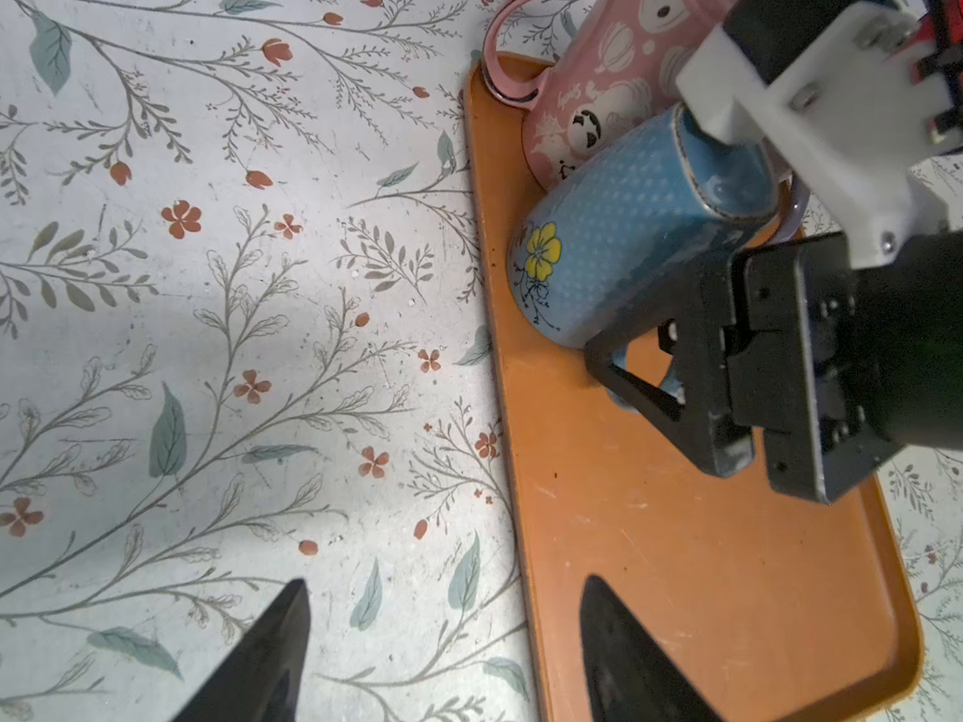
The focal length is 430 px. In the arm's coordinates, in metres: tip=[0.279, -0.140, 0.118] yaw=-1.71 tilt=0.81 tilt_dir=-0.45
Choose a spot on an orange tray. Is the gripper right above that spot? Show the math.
Orange tray: pixel (695, 571)
Spot straight below the gripper: (366, 553)
Offset right in the picture ≈ 0.181 m
Offset up in the picture ≈ -0.015 m
Picture right, in the arm's axes = (cos(yaw), sin(yaw)) = (cos(-1.71), sin(-1.71)) = (-0.139, -0.990)
Picture up, in the arm's axes = (-sin(yaw), cos(yaw)) = (0.990, -0.139)
Move = offset right × picture right + offset up × picture up = 0.181 × (-0.139, -0.990) + (-0.015) × (0.990, -0.139) = (-0.040, -0.177) m
Target = tip + move = (0.279, -0.140) + (-0.040, -0.177) = (0.239, -0.317) m
Length of the move = √((-0.040)² + (-0.177)²) = 0.181 m
Lined up (within 0.02 m)? 0.181 ≥ 0.02, so no
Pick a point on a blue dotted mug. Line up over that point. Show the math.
Blue dotted mug: pixel (614, 236)
Spot straight below the gripper: (366, 553)
Offset right in the picture ≈ 0.084 m
Offset up in the picture ≈ 0.116 m
Picture right, in the arm's axes = (cos(yaw), sin(yaw)) = (cos(-1.71), sin(-1.71)) = (-0.139, -0.990)
Picture up, in the arm's axes = (-sin(yaw), cos(yaw)) = (0.990, -0.139)
Move = offset right × picture right + offset up × picture up = 0.084 × (-0.139, -0.990) + 0.116 × (0.990, -0.139) = (0.103, -0.099) m
Target = tip + move = (0.279, -0.140) + (0.103, -0.099) = (0.382, -0.239) m
Length of the move = √(0.103² + (-0.099)²) = 0.143 m
Lined up to begin with (within 0.02 m)? 0.143 ≥ 0.02, so no
